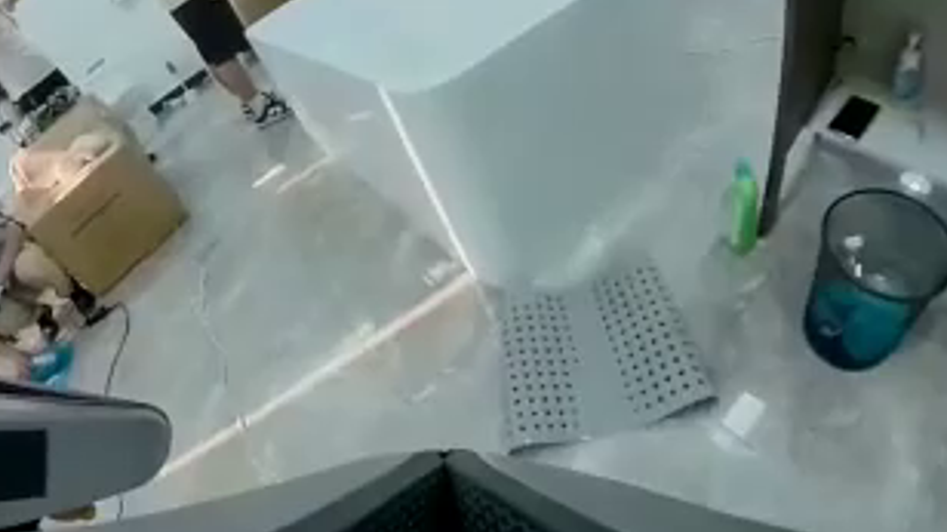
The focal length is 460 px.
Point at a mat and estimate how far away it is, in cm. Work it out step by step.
Pixel: (594, 352)
Edges: (502, 379), (688, 326)
Size in the image = √((688 − 502)² + (379 − 326)²) = 193 px
Real size ≈ 38.2 cm
Depth = focal length × real size / size in the image = 460 × 38.2 / 193 = 91.0 cm
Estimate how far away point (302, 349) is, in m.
1.232
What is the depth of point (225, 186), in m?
2.106
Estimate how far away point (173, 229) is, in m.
1.988
